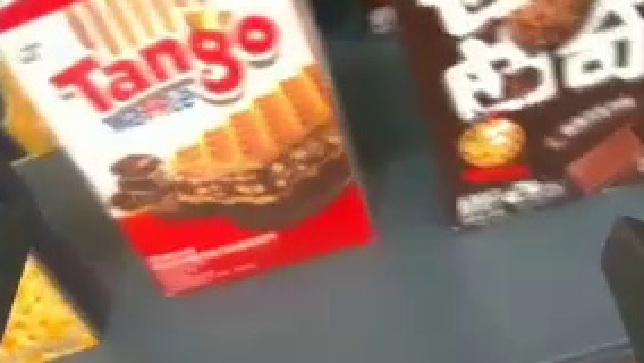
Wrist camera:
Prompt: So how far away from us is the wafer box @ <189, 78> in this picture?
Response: Approximately 0.260 m.

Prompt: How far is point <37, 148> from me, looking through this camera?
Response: Estimated at 0.462 m.

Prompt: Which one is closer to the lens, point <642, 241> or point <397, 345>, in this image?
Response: Point <642, 241> is closer to the camera.

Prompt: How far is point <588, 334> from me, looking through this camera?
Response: I'd say 0.249 m.

